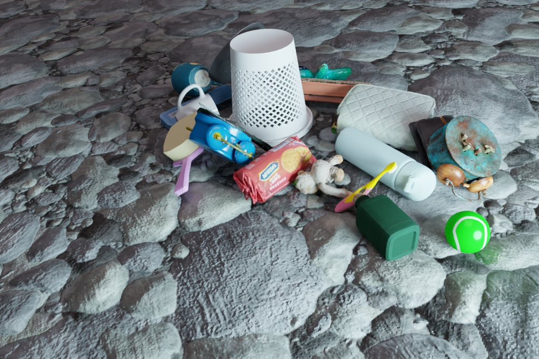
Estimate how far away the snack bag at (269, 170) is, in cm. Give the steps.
Edge pixels: (241, 191), (308, 147)
True size across the line of sight ~ 15.1 cm
Apparent size = sqrt((308 - 241)**2 + (191 - 147)**2) = 80 px
Focal length ~ 490 px
Distance from the camera = focal length * true size / apparent size = 490 * 15.1 / 80 = 92.5 cm
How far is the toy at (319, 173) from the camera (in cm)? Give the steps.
Edge pixels: (293, 182), (351, 192)
True size across the line of sight ~ 10.7 cm
Apparent size = sqrt((351 - 293)**2 + (192 - 182)**2) = 59 px
Distance from the camera = focal length * true size / apparent size = 490 * 10.7 / 59 = 88.9 cm
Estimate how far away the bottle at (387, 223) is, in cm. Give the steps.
Edge pixels: (356, 199), (413, 251)
True size across the line of sight ~ 12.5 cm
Apparent size = sqrt((413 - 356)**2 + (251 - 199)**2) = 77 px
Distance from the camera = focal length * true size / apparent size = 490 * 12.5 / 77 = 79.5 cm
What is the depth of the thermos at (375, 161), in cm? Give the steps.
Edge pixels: (337, 136), (433, 191)
True size across the line of sight ~ 20.7 cm
Apparent size = sqrt((433 - 337)**2 + (191 - 136)**2) = 111 px
Distance from the camera = focal length * true size / apparent size = 490 * 20.7 / 111 = 91.4 cm
